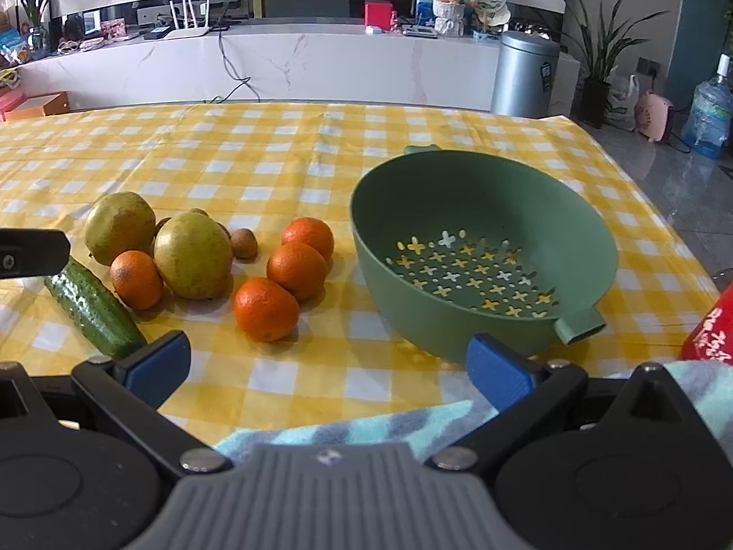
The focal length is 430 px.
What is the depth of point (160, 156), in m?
0.527
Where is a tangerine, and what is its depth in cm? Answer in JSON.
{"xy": [265, 311], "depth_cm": 27.9}
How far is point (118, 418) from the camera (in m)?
0.065
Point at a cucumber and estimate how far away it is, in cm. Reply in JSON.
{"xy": [102, 319], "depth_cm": 26.2}
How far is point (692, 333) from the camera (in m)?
0.256
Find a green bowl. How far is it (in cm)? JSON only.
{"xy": [468, 244], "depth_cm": 38.3}
